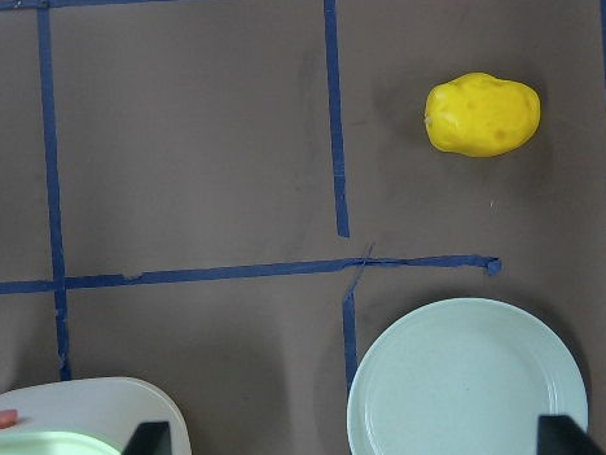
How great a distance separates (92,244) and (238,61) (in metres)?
0.20

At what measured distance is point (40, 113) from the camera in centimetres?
50.4

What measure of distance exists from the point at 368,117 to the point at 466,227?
126 millimetres

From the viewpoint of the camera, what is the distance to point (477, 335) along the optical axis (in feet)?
1.64

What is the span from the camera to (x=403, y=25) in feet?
1.64

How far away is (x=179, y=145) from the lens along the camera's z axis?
1.657 ft

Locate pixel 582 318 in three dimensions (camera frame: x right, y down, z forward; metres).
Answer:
(0.239, 0.078, 0.511)

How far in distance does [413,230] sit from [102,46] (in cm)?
30.4

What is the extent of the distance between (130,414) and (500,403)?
299mm

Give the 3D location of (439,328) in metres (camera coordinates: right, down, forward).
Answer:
(0.114, 0.084, 0.499)

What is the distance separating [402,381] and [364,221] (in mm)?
138

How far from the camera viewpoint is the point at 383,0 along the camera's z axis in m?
0.50

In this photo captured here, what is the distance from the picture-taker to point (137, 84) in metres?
0.50

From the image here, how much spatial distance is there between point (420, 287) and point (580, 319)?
0.461 ft

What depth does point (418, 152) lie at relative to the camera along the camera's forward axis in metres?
0.50

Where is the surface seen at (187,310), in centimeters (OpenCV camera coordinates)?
(-9.8, 7.0, 51.2)

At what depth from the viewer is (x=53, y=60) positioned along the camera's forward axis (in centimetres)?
50.1

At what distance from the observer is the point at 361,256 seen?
0.51m
